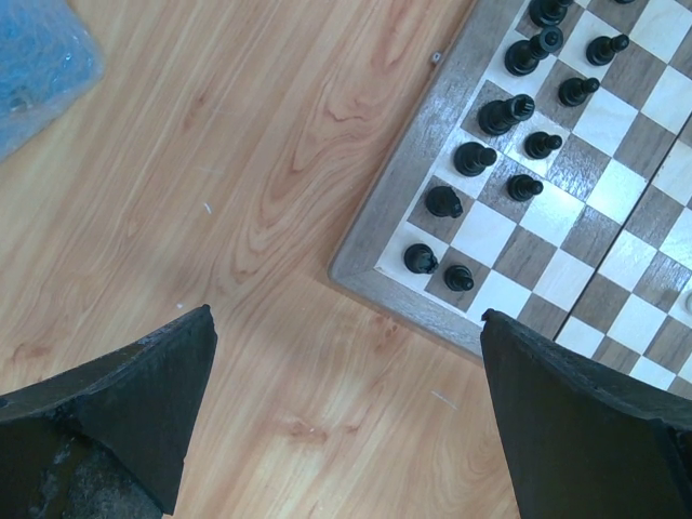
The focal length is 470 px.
The camera sees the surface at (24, 270) at a depth of 28.5 centimetres.
The camera sees the surface at (146, 494) at a depth of 9.9 centimetres.
The camera sees the surface at (196, 341) at a depth of 13.1 centimetres.
The camera sees the surface at (430, 26) at a depth of 28.2 centimetres.
The camera sees the surface at (303, 249) at a depth of 29.5 centimetres.
The camera sees the surface at (270, 133) at a depth of 28.4 centimetres.
In this image, the depth of the surface at (189, 279) is roughly 29.3 centimetres.
A string stretched from the surface at (303, 249) to the surface at (24, 270) would measure 17.0 centimetres.
